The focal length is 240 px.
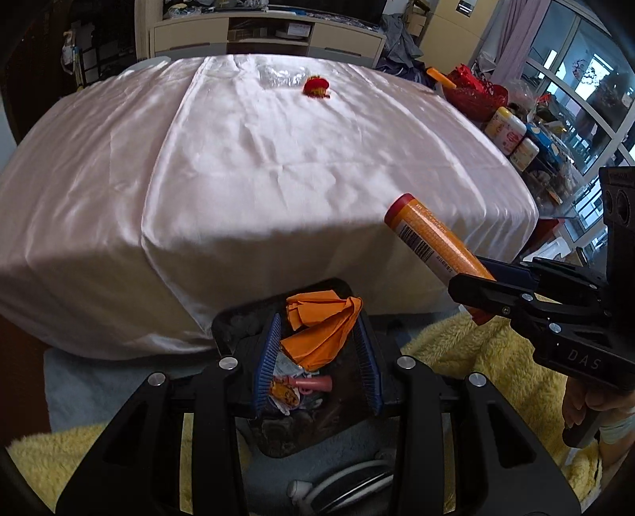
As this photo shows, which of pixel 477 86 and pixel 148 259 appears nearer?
pixel 148 259

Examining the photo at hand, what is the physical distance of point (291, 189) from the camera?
0.198m

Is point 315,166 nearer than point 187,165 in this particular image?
No

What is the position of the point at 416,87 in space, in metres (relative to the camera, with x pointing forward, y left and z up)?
(0.530, -0.277, 0.477)

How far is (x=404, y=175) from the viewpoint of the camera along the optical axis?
24.9 cm

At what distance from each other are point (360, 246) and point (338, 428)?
0.216 m

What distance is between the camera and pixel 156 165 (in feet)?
0.584

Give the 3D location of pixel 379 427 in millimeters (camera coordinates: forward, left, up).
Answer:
(438, -137, -385)

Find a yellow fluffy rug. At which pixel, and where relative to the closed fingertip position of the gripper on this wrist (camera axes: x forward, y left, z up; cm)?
(488, 349), offset (10.8, -21.5, -8.5)

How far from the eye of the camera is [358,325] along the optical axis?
10.7cm

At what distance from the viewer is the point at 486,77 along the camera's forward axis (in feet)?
3.973

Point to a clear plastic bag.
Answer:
(279, 75)

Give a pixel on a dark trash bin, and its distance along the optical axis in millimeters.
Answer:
(234, 317), 283 millimeters

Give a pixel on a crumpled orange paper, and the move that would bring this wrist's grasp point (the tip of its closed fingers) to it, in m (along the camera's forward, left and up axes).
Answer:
(321,325), offset (-0.023, -0.002, 0.003)

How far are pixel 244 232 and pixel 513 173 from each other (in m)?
0.509

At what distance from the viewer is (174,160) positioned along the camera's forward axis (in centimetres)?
18.7

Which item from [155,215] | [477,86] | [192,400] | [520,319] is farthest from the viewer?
[477,86]

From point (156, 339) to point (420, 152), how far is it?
1.475 feet

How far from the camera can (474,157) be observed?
0.348 metres

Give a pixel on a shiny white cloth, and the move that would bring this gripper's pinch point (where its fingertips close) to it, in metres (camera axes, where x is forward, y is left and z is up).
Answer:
[277, 167], offset (0.080, 0.037, 0.115)

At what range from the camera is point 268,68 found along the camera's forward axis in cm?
36.5

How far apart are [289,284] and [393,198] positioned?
144 millimetres

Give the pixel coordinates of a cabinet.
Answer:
[270, 33]
